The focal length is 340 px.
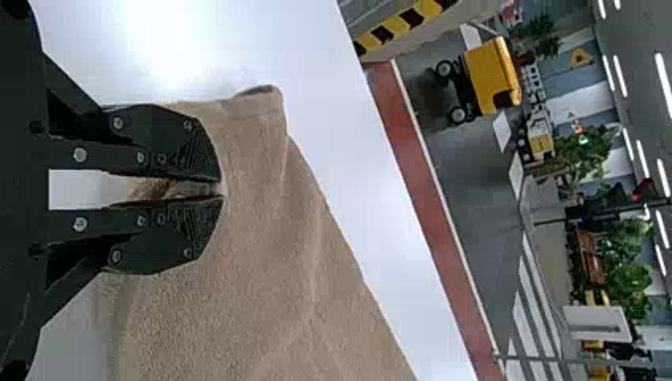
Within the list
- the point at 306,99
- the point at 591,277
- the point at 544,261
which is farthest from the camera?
the point at 591,277

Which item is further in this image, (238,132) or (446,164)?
(446,164)

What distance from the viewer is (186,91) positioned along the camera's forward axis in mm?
292

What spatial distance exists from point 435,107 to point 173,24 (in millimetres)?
3575

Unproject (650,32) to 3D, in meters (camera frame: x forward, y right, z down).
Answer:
(6.429, 5.928, -2.950)

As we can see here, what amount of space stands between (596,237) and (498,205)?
30.183 feet

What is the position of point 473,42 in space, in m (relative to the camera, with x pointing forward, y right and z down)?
(6.648, 2.668, -2.863)

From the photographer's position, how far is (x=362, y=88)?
0.517 metres

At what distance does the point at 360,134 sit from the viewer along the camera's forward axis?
1.591 ft

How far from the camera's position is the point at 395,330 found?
0.441m

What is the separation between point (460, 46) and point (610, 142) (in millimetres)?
5159

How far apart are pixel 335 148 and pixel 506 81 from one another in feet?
12.023

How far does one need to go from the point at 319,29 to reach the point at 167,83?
253 millimetres

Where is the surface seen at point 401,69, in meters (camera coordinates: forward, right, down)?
(3.079, 0.589, -1.078)

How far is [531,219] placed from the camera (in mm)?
6154

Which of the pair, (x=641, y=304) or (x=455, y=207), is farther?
(x=641, y=304)

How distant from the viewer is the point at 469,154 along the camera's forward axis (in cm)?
430.8

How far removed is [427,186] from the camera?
2.882 meters

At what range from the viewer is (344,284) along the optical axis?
35.0cm

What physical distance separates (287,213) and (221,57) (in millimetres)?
163

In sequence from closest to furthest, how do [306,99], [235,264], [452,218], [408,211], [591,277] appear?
1. [235,264]
2. [306,99]
3. [408,211]
4. [452,218]
5. [591,277]

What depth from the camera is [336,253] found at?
34.9cm

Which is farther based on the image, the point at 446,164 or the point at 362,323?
the point at 446,164
